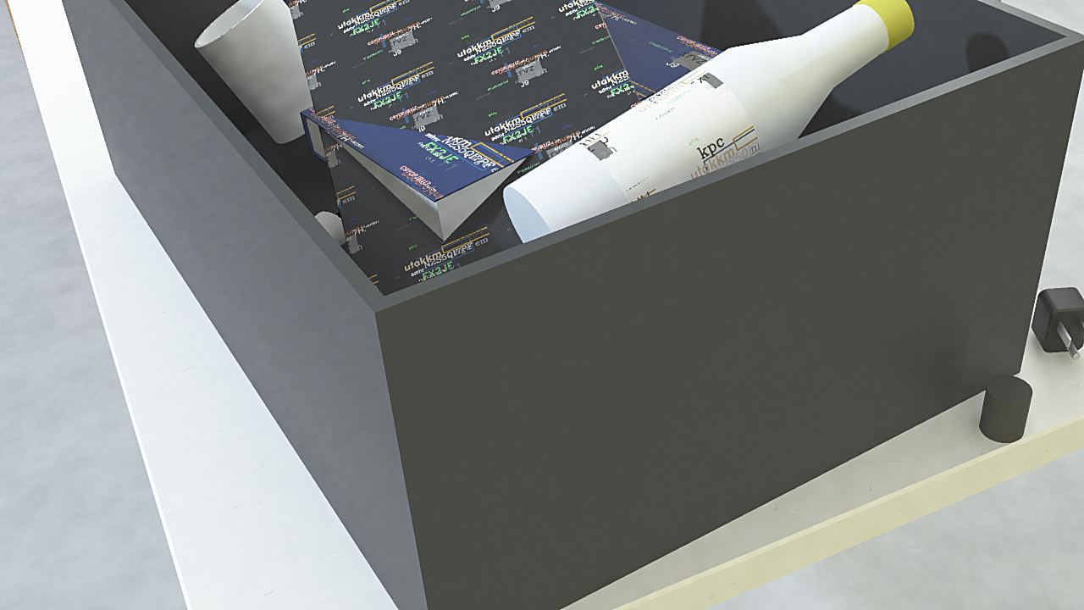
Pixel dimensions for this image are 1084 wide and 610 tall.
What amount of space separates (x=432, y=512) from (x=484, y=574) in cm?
5.8

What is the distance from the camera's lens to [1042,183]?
0.673 m

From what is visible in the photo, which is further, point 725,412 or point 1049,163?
point 1049,163

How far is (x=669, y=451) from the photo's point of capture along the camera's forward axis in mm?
618

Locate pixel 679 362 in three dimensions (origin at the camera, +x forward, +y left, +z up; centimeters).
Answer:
(58.9, -6.5, -2.7)

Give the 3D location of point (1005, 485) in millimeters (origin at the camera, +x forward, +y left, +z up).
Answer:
(1526, -569, -221)

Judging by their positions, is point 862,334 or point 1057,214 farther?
point 1057,214

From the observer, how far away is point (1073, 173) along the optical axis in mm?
2094

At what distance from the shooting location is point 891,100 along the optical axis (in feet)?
2.506

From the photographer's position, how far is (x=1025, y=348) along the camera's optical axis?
30.66 inches

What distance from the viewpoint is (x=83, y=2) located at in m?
0.852

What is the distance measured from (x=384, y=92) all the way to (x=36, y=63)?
2.114ft

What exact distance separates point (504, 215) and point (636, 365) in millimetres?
137

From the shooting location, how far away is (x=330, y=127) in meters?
0.733

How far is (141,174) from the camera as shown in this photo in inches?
35.43

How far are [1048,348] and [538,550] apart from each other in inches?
14.55

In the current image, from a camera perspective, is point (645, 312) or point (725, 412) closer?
point (645, 312)
